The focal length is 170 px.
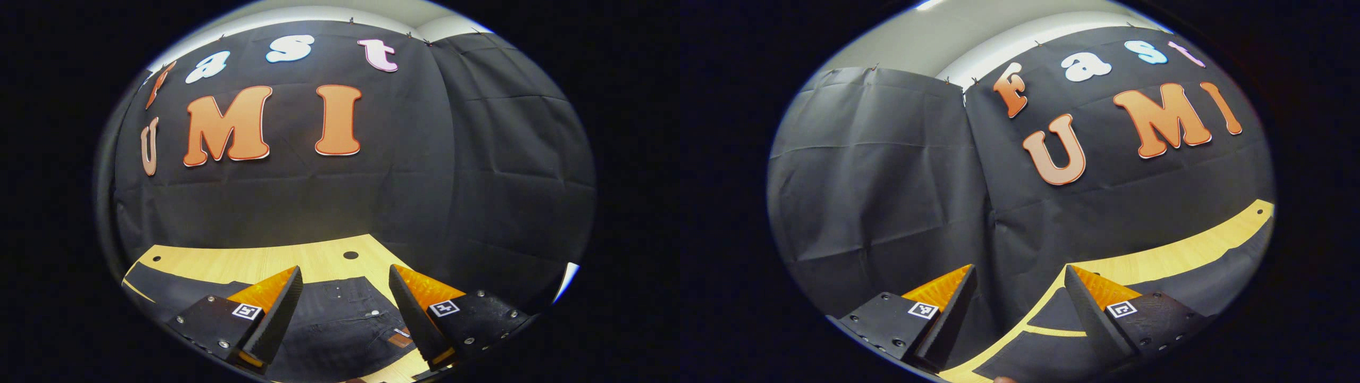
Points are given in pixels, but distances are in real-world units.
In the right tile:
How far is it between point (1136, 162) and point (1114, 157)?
8.8cm

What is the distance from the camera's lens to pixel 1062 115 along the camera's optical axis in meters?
0.645

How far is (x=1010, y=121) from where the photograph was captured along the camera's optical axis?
861mm

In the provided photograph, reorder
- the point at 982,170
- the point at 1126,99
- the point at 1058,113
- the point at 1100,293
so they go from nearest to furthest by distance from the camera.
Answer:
1. the point at 1100,293
2. the point at 1126,99
3. the point at 1058,113
4. the point at 982,170

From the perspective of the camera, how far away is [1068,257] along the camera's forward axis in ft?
2.382

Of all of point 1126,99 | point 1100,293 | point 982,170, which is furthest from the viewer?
point 982,170

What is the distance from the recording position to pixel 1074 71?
0.557 meters

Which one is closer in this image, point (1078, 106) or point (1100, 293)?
point (1100, 293)

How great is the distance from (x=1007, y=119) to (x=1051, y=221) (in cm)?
66.8

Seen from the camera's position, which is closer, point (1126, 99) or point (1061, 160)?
point (1126, 99)

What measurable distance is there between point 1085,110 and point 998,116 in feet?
1.699

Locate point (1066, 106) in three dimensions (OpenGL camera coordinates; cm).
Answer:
(20.7, 42.7, -62.3)

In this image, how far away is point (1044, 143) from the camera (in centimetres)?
73.2

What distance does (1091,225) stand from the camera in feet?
2.130

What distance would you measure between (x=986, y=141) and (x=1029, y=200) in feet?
1.491

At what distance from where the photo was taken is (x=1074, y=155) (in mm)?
646

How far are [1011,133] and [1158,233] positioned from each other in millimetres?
877

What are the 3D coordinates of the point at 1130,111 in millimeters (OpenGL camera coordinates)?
(406, 346, -455)

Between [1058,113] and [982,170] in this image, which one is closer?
[1058,113]

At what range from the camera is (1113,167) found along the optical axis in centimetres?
55.5

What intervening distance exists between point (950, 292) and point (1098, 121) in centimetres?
70.9

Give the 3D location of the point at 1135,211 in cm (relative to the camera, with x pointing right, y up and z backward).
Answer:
(43.9, -7.2, -52.6)

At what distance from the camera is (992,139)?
35.16 inches
